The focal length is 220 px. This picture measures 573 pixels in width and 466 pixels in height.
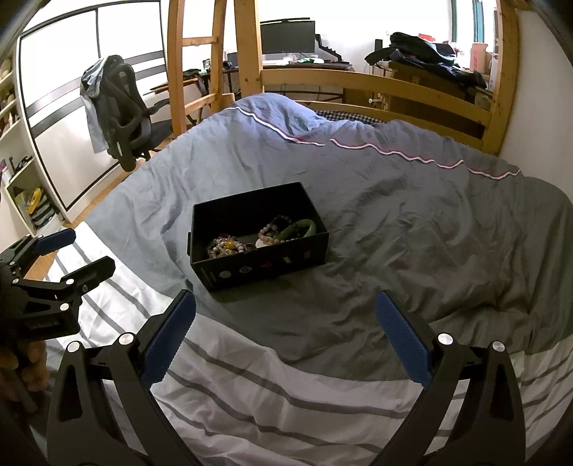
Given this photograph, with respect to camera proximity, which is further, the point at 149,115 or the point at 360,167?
the point at 149,115

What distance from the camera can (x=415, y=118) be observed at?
689 mm

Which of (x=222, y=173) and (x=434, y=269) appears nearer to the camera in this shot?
(x=434, y=269)

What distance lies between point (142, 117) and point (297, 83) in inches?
40.56

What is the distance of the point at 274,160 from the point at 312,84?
49.4cm

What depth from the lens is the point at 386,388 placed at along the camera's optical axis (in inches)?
7.43

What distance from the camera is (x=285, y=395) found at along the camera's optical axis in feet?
0.562

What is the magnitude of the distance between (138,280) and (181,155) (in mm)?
312

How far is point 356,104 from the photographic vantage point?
1509 mm

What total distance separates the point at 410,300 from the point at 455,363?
0.778 feet

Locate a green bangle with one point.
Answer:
(298, 229)

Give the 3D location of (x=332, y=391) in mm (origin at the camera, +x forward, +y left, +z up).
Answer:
(185, -48, -167)

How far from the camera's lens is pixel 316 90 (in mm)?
1731

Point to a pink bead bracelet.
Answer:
(267,233)

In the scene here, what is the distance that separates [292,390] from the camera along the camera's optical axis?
0.173 metres

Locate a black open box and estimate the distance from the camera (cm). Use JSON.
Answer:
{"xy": [265, 267], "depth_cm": 28.0}

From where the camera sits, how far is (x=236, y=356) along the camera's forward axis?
0.671 ft

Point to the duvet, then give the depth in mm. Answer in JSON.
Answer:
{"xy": [412, 222], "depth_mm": 328}

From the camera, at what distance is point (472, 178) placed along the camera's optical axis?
0.399 m

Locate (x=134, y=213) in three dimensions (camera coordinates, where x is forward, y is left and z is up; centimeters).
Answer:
(33.5, 27.9, 3.4)

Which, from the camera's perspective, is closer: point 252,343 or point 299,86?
point 252,343
